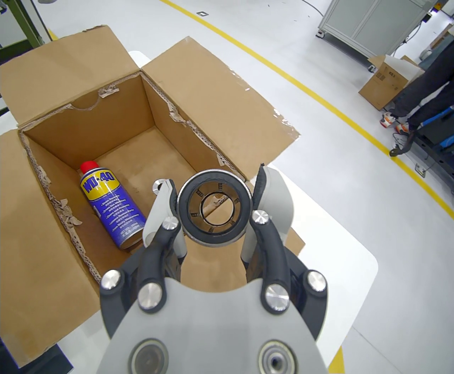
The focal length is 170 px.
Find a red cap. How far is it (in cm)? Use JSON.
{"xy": [89, 165], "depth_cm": 34.3}
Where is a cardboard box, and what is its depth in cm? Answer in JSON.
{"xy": [180, 116], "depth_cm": 30.8}
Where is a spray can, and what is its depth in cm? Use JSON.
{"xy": [118, 213], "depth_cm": 30.2}
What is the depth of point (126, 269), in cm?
7.7
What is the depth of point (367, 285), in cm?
37.1
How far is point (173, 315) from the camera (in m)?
0.05
